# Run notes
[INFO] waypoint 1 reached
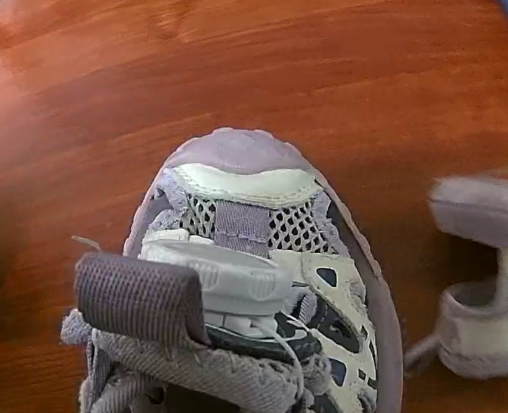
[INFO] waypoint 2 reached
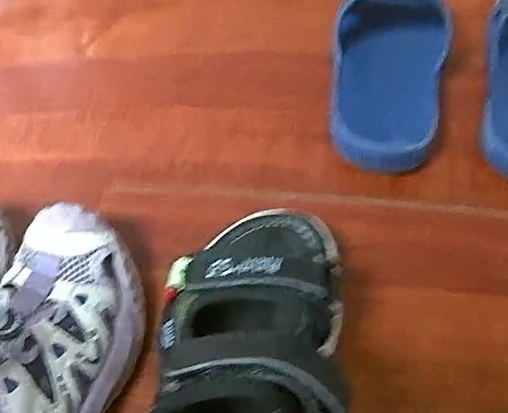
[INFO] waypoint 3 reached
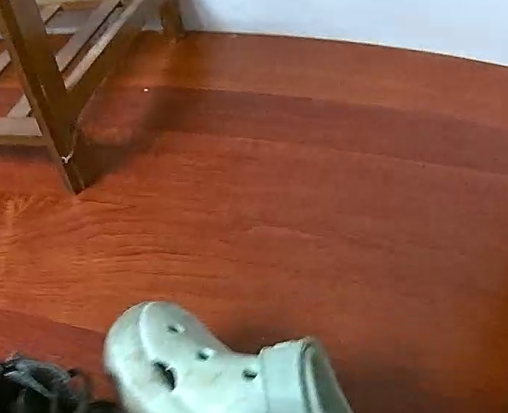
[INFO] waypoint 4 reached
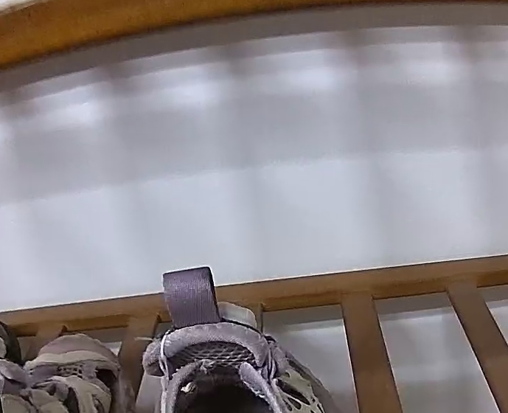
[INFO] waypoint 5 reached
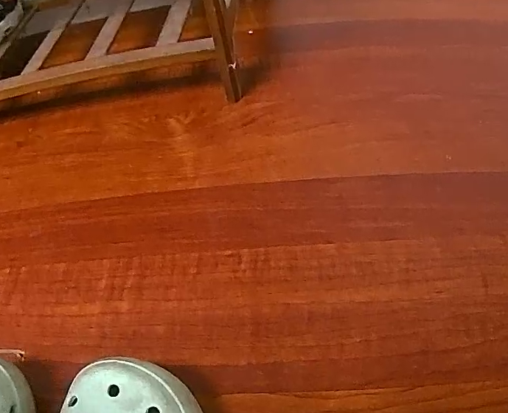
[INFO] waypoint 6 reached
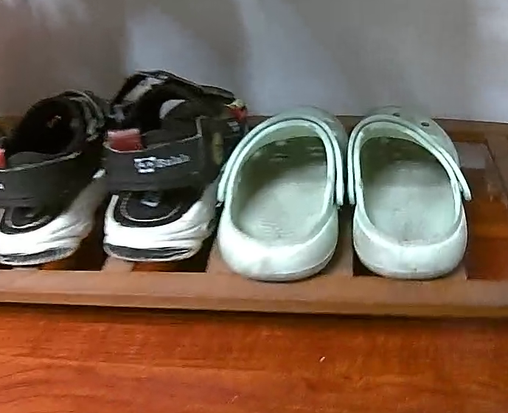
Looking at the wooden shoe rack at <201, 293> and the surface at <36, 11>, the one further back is the surface at <36, 11>.
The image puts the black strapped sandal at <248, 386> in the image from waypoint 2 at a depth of 17.9 centimetres.
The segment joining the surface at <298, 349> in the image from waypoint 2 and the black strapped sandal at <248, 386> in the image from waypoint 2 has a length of 2.4 centimetres.
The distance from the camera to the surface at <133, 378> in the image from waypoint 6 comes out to 33.7 centimetres.
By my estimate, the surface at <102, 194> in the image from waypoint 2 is 34.5 centimetres from the camera.
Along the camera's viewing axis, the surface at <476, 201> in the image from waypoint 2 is 31.5 centimetres out.
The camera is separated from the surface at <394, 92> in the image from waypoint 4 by 32.5 centimetres.
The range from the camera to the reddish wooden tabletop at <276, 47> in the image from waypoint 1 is 32.8 centimetres.
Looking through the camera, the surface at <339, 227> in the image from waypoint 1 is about 14.2 centimetres away.
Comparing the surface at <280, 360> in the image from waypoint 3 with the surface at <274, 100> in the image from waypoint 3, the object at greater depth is the surface at <274, 100> in the image from waypoint 3.
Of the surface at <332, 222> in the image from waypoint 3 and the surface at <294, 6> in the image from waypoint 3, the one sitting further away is the surface at <294, 6> in the image from waypoint 3.
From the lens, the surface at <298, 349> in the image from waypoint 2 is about 19.1 centimetres away.
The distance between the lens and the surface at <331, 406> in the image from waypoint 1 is 10.7 centimetres.
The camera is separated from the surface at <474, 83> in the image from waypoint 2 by 37.1 centimetres.
